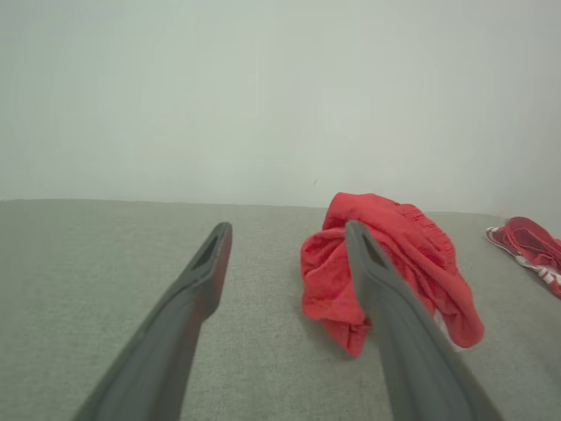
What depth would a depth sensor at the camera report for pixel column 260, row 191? roughly 25.6 inches
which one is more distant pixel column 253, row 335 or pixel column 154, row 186 pixel column 154, row 186
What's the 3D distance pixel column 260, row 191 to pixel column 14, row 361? roughly 20.0 inches
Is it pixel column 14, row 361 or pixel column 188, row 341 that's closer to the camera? pixel column 188, row 341
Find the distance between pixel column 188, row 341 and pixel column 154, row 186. roughly 23.2 inches
